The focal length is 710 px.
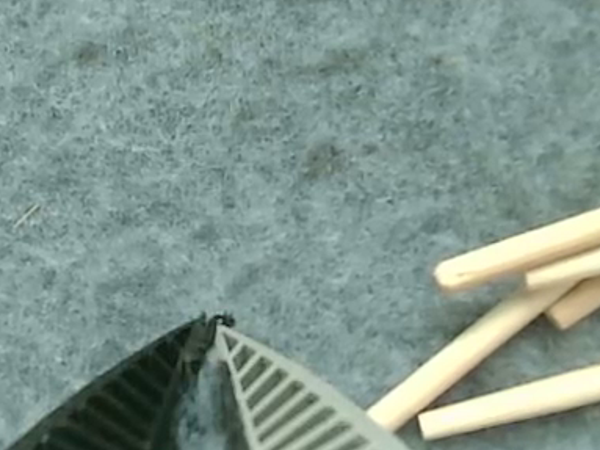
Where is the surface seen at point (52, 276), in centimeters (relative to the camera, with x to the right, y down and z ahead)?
(-4.7, 1.0, 13.2)

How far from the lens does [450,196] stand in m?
0.131

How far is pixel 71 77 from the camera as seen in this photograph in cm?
13.5

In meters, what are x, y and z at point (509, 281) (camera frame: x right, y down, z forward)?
(0.037, 0.010, 0.130)

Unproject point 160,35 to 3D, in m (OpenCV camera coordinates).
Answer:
(-0.027, -0.037, 0.136)

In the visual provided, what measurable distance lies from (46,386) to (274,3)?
0.085 meters

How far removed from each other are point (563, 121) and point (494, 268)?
33 millimetres

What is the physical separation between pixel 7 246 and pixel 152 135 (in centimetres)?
3.6

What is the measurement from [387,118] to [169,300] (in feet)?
0.173

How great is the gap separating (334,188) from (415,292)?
2.4cm

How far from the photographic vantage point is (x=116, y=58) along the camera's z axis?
135mm

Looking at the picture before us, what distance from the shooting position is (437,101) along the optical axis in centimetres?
13.3

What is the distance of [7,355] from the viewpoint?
13.1 centimetres

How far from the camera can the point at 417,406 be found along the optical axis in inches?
4.95

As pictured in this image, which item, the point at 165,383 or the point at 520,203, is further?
the point at 520,203

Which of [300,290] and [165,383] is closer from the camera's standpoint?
[165,383]

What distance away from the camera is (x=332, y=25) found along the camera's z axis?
0.442ft

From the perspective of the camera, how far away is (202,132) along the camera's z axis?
134mm

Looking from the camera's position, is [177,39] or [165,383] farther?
[177,39]

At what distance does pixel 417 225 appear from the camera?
131 millimetres

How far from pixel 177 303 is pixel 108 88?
0.144ft
